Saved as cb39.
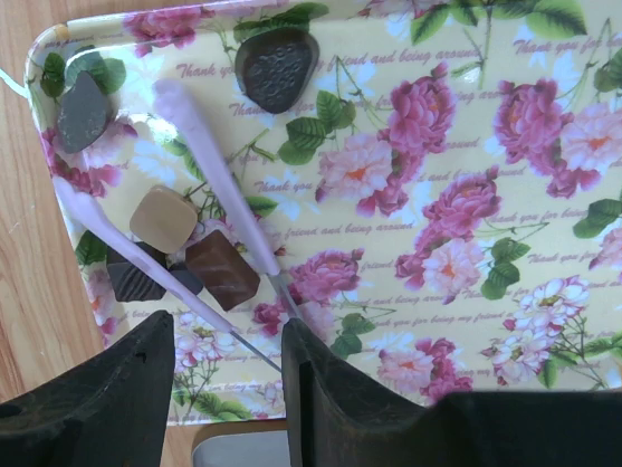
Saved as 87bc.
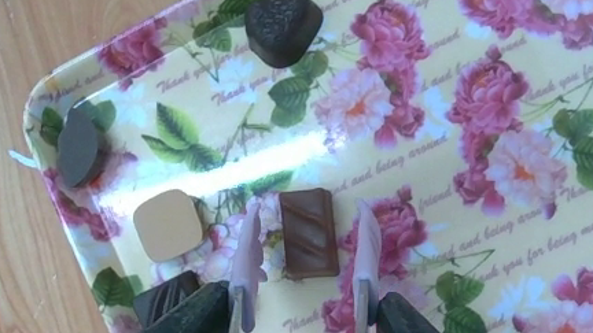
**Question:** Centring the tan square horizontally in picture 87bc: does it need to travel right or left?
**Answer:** Right

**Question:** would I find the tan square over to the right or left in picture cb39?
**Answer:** Left

